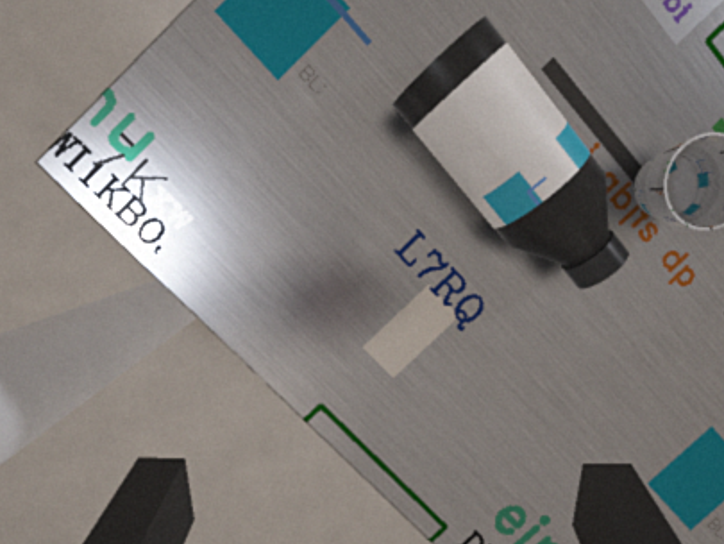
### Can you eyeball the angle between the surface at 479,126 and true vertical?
67 degrees

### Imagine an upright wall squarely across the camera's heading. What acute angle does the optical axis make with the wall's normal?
84 degrees

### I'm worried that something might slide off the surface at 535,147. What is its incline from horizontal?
3 degrees

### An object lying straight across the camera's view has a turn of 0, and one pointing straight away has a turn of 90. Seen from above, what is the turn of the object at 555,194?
48 degrees

